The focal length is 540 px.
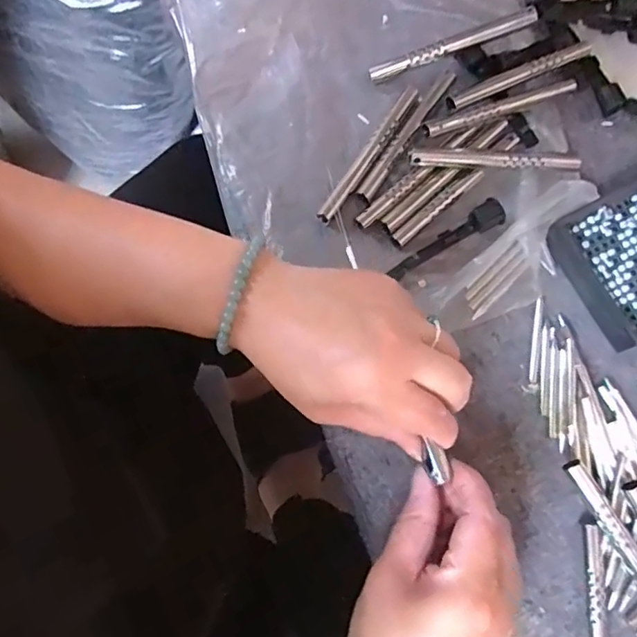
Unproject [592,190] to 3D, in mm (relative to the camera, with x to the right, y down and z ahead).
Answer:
(166, -78, 331)

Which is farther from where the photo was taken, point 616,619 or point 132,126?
point 132,126

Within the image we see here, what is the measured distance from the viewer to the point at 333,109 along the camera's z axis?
36.6cm

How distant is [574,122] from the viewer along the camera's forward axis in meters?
0.374

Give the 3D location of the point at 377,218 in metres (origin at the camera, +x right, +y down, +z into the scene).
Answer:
(0.037, -0.063, 0.344)

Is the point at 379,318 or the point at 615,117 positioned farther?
the point at 615,117

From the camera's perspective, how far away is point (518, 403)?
330 mm

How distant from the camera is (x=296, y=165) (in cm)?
35.6

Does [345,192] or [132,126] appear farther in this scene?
[132,126]

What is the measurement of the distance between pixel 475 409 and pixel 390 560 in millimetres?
110

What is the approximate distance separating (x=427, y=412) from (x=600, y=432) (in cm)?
14.0

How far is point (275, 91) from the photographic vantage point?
36.5 cm

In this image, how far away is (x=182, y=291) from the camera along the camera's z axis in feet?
0.865

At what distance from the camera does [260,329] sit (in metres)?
0.257

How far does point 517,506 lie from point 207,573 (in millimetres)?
333

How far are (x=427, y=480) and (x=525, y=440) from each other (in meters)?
0.084

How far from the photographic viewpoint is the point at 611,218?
344 mm

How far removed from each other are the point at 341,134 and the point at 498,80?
0.108 metres

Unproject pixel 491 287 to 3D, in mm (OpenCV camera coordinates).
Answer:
(108, -19, 340)

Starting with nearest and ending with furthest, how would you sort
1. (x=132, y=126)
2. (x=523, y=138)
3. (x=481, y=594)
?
(x=481, y=594), (x=523, y=138), (x=132, y=126)

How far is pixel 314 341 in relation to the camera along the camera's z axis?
0.248 metres

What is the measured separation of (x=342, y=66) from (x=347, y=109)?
3.4 centimetres

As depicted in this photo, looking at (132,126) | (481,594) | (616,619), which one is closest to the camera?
(481,594)
